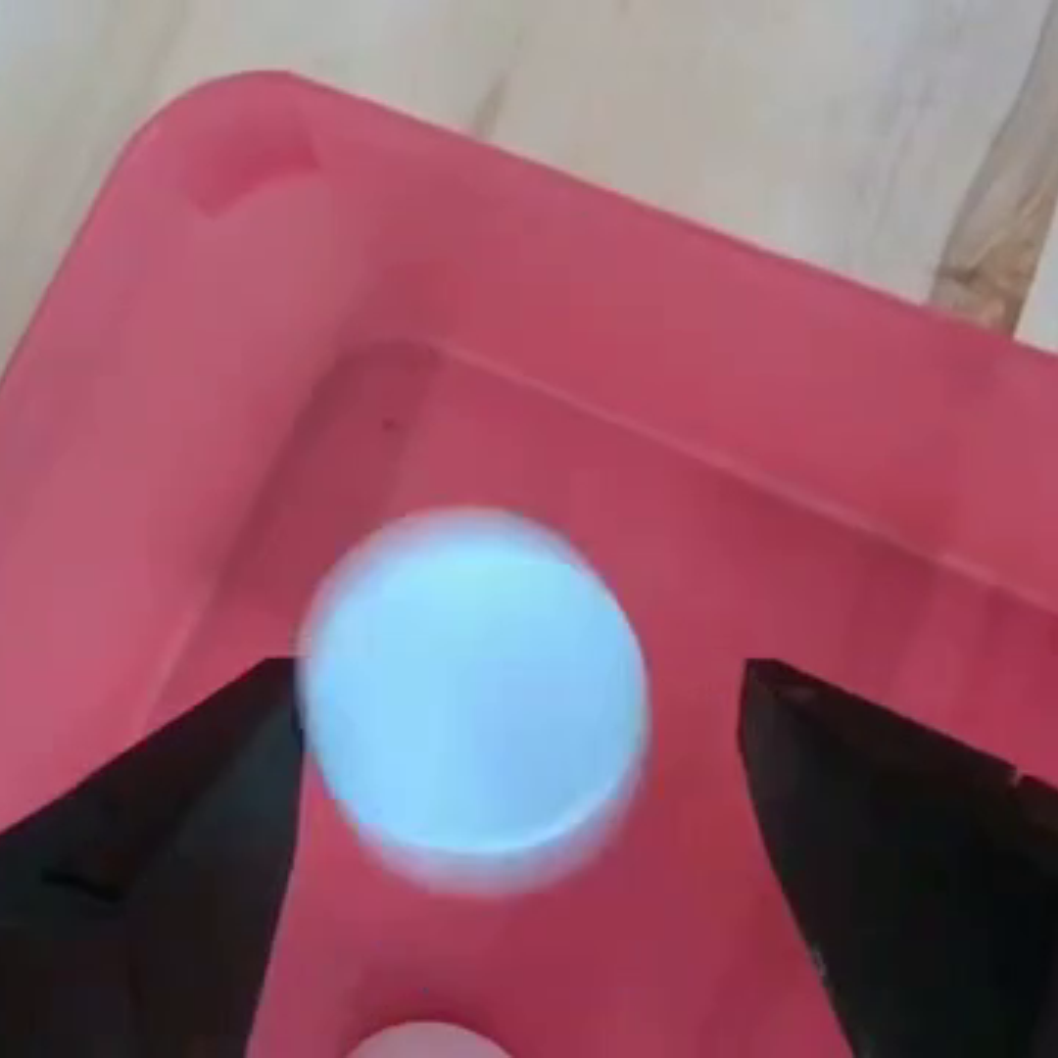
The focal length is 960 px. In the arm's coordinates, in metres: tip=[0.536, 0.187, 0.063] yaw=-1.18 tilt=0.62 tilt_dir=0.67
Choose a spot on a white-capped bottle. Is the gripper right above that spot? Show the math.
White-capped bottle: at (471, 700)
Where the gripper would land: (537, 692)
Error right in the image ≈ -0.006 m
Error up in the image ≈ -0.001 m
Image right, in the arm's axes = (cos(yaw), sin(yaw)) = (cos(-1.18), sin(-1.18)) = (0.381, -0.925)
Image up, in the arm's axes = (-sin(yaw), cos(yaw)) = (0.925, 0.381)
Move = error right × image right + error up × image up = -0.006 × (0.381, -0.925) + (-0.001) × (0.925, 0.381) = (-0.003, 0.005) m
New position = tip + move = (0.536, 0.187) + (-0.003, 0.005) = (0.533, 0.192) m
Length of the move = √((-0.003)² + 0.005²) = 0.006 m
Lined up (within 0.02 m)? 0.006 < 0.02, so yes
